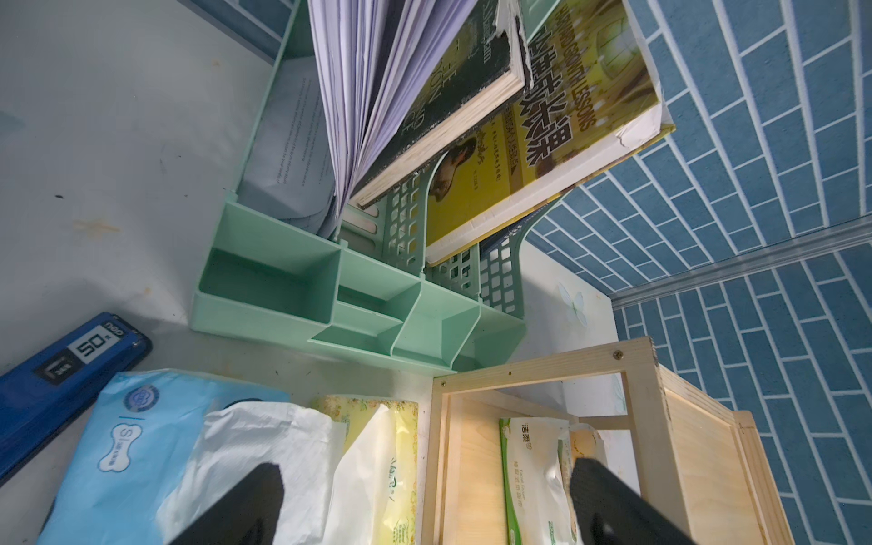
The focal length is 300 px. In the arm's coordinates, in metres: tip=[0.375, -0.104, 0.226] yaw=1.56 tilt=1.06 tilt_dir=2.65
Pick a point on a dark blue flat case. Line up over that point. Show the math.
Dark blue flat case: at (71, 364)
Going straight down, the gripper lands at: (291, 451)
Offset right in the picture ≈ -0.115 m
Offset up in the picture ≈ 0.044 m
Picture right, in the arm's axes = (cos(yaw), sin(yaw)) = (cos(1.56), sin(1.56)) = (0.011, 1.000)
Picture up, in the arm's axes = (-sin(yaw), cos(yaw)) = (-1.000, 0.011)
Move = offset right * picture right + offset up * picture up = -0.115 * (0.011, 1.000) + 0.044 * (-1.000, 0.011) = (-0.045, -0.115) m
Target = tip + move = (0.375, -0.104) + (-0.045, -0.115) = (0.330, -0.219) m
Length of the move = sqrt((-0.045)^2 + (-0.115)^2) = 0.123 m
Lined up already (within 0.02 m)? 0.123 >= 0.02, so no
